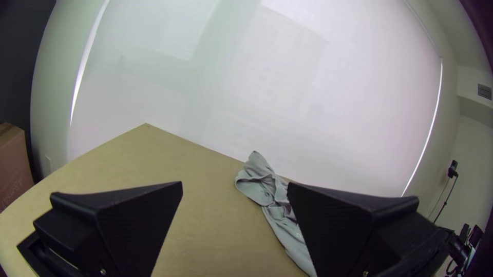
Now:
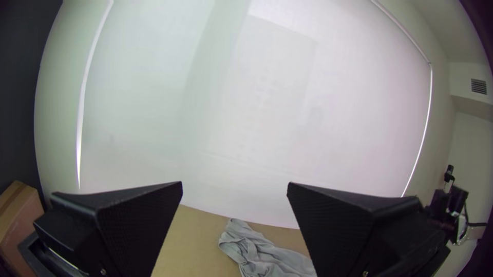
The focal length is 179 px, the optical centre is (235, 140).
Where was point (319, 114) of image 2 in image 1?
[344, 62]
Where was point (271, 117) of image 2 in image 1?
[300, 53]
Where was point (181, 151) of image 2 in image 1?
[200, 73]
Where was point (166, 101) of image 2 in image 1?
[192, 22]
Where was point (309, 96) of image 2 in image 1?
[336, 43]
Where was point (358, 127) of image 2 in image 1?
[379, 87]
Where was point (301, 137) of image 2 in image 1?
[328, 80]
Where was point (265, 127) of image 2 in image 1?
[294, 62]
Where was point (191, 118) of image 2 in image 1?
[217, 40]
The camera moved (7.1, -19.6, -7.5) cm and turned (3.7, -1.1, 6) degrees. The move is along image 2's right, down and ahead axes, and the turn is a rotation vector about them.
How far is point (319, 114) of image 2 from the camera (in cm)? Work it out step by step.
In image 1: (344, 62)
Lens distortion: too large to triangulate
Depth ≈ 59.8 cm
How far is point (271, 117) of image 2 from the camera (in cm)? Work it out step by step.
In image 1: (300, 53)
Lens distortion: too large to triangulate
Depth ≈ 59.3 cm
